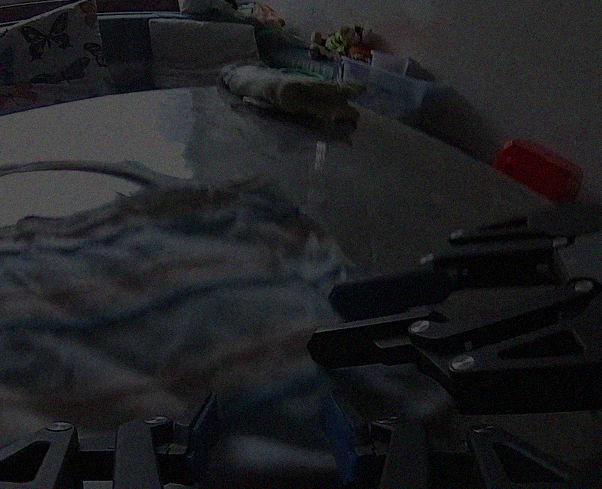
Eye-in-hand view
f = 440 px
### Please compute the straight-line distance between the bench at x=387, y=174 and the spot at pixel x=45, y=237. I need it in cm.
35.4

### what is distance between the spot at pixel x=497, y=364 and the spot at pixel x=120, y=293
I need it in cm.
16.8

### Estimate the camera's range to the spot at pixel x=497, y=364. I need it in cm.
11.5

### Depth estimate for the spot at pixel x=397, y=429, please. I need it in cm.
9.5

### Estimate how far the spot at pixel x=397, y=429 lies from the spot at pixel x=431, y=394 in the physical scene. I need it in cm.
11.2

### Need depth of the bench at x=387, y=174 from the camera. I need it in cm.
47.4

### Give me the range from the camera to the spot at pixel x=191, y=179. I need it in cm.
37.0

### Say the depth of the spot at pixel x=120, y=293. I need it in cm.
20.0

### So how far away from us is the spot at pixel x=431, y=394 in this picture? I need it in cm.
19.5

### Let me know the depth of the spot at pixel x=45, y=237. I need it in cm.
22.5

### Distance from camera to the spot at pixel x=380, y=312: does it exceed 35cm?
no

